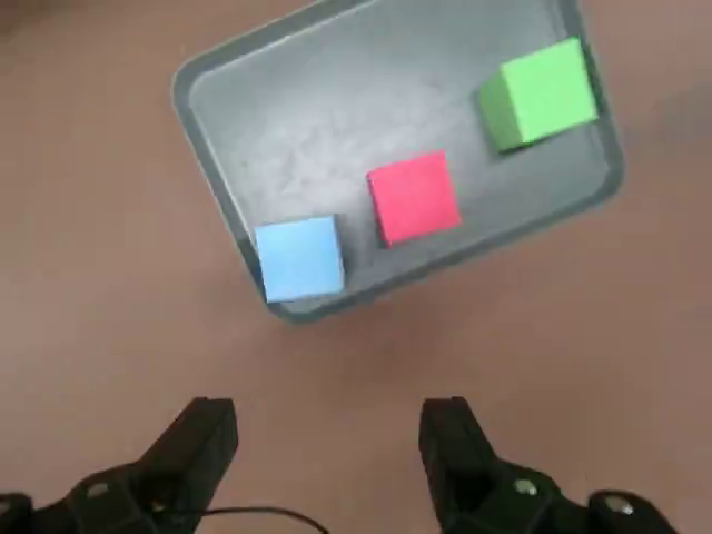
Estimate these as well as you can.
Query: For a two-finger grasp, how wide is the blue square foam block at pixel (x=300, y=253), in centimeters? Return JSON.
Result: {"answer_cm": 6.3}
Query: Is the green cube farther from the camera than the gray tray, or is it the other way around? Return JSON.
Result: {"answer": "gray tray"}
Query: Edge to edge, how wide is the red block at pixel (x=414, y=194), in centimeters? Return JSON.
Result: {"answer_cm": 6.0}
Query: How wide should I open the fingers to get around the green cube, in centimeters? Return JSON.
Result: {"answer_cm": 8.2}
